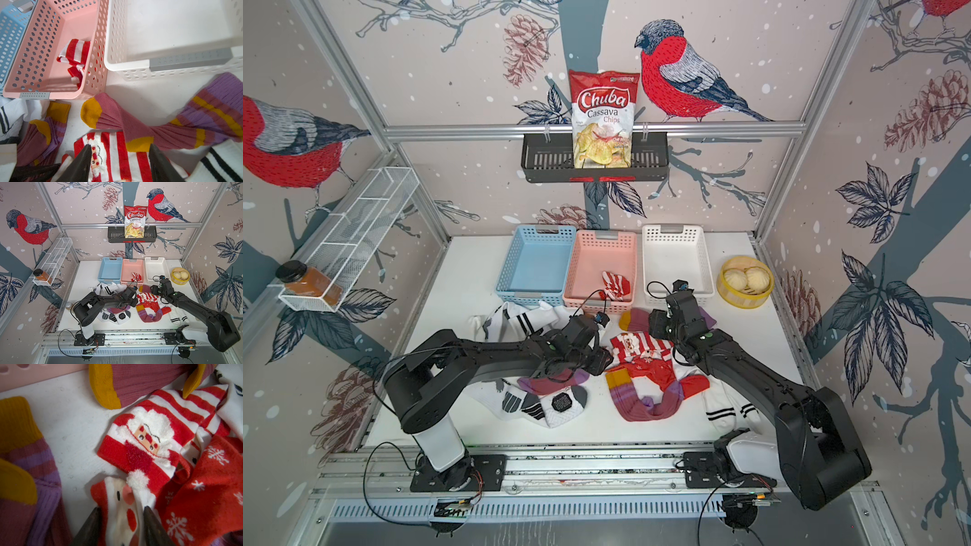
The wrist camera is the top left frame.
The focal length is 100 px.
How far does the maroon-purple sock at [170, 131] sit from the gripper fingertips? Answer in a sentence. The maroon-purple sock at [170, 131] lies roughly 9.7 centimetres from the fingertips.
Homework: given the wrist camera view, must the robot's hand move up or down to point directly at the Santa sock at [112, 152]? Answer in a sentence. In image space, the end effector points at the Santa sock at [112, 152] after moving down.
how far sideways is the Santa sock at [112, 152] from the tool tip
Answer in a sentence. Measured left/right from the fingertips, the Santa sock at [112, 152] sits 1.3 centimetres left.
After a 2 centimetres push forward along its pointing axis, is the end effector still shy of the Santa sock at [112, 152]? Yep.
